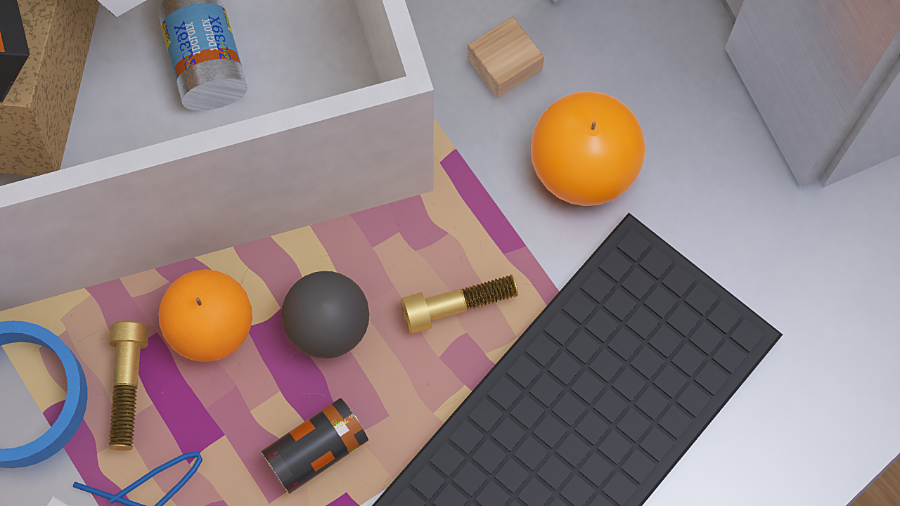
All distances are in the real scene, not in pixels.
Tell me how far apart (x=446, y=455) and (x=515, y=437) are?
45 millimetres

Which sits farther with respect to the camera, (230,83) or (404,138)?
(230,83)

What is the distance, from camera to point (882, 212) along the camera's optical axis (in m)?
1.098

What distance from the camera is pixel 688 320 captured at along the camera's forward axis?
1.055m

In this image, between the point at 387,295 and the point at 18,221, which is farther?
the point at 387,295

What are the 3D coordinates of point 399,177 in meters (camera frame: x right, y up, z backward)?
(-0.033, 0.049, -1.055)

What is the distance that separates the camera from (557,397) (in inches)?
40.99

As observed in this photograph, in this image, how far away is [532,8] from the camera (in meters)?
1.142

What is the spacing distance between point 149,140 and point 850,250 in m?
0.483

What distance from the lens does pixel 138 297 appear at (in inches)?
42.25

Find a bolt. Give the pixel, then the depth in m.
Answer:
(125,379), 1.035 m

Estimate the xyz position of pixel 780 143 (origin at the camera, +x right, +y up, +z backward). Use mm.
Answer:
(226, 75, -1102)

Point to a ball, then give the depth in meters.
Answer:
(325, 314), 1.013 meters

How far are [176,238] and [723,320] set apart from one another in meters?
0.360

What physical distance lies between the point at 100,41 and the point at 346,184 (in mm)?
224

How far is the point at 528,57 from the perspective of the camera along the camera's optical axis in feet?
3.625

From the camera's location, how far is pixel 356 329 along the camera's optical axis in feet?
3.362

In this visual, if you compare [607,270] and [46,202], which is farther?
[607,270]

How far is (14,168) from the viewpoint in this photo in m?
1.039
